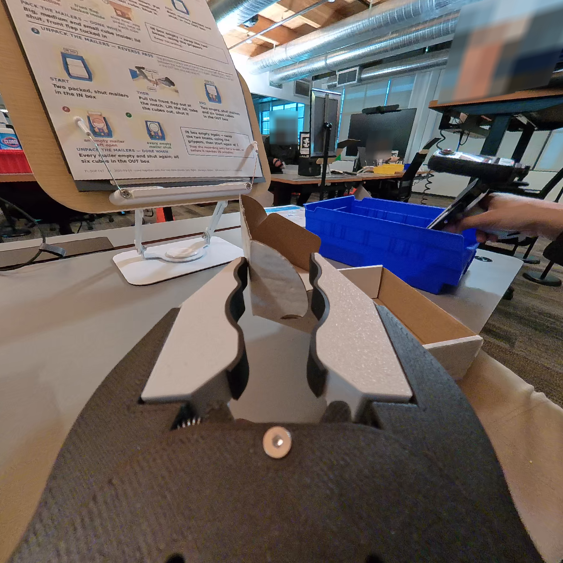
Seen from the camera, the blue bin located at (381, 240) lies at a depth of 40.2 cm.
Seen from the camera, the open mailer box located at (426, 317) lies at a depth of 26.2 cm.
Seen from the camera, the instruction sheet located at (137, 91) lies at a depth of 32.0 cm.
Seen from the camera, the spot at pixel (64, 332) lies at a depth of 27.6 cm.
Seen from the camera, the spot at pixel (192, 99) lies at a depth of 36.7 cm.
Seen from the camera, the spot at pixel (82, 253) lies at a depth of 48.2 cm.
